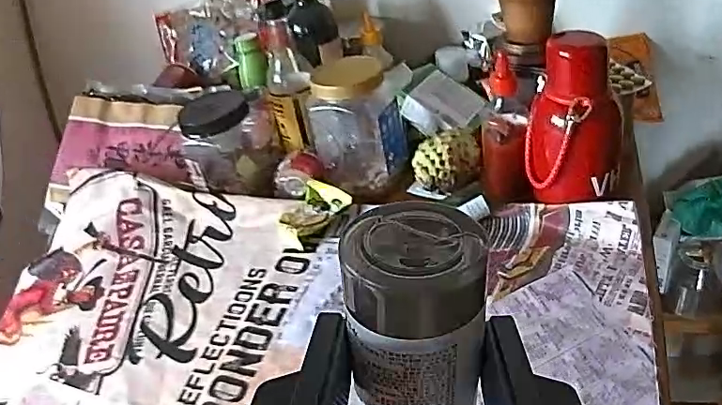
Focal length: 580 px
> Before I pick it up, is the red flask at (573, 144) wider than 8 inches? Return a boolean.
false
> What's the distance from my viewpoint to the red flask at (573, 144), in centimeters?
The camera is 55.1 centimeters from the red flask at (573, 144).
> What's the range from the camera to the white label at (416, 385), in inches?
Around 4.2 inches.
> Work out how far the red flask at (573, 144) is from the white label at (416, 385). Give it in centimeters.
The distance is about 48.0 centimeters.
